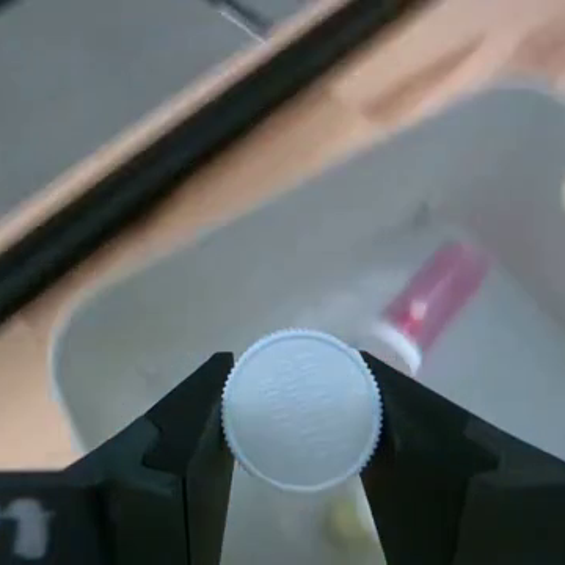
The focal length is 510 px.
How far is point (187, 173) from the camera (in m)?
0.262
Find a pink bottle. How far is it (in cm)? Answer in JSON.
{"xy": [427, 298], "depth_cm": 22.9}
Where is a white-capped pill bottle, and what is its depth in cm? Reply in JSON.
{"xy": [302, 411], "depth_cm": 8.1}
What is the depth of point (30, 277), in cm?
22.5
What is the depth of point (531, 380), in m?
0.220
